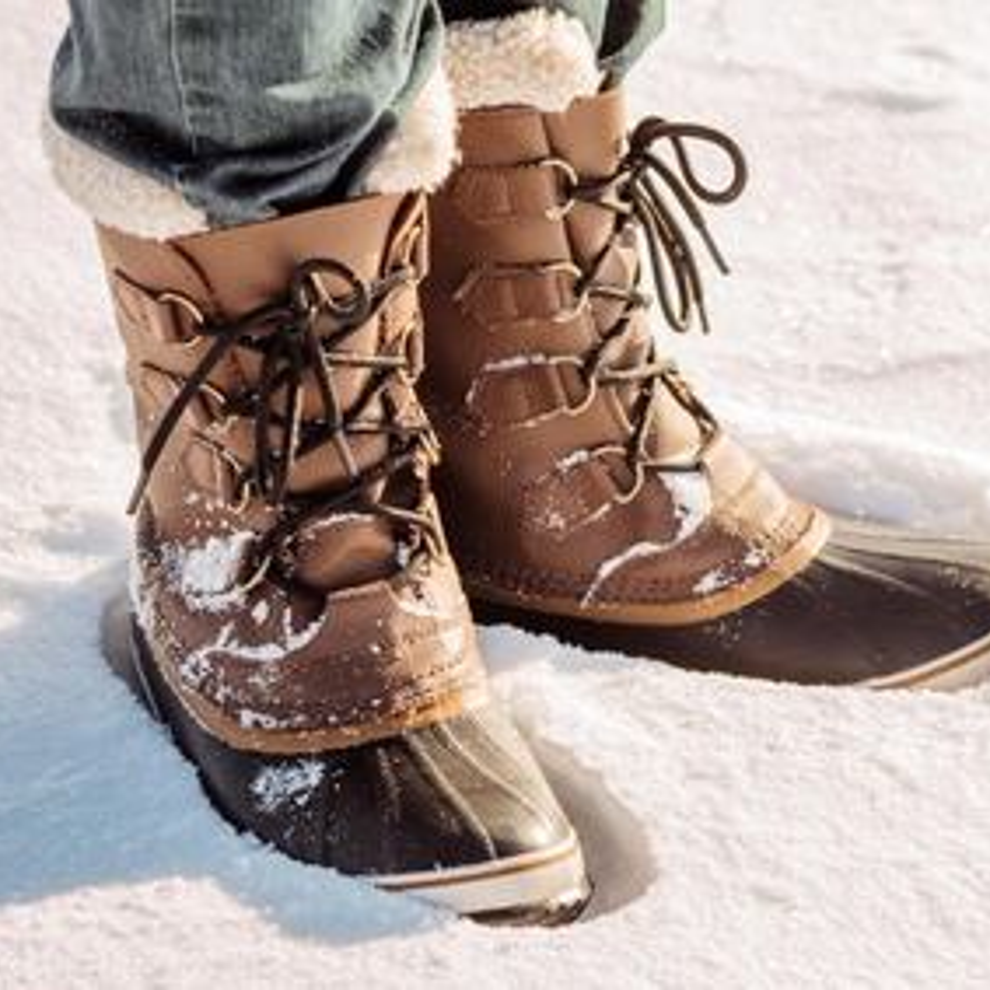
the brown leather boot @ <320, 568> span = 29 centimetres.
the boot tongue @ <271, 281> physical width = 7 centimetres.
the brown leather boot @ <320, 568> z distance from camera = 148 centimetres.
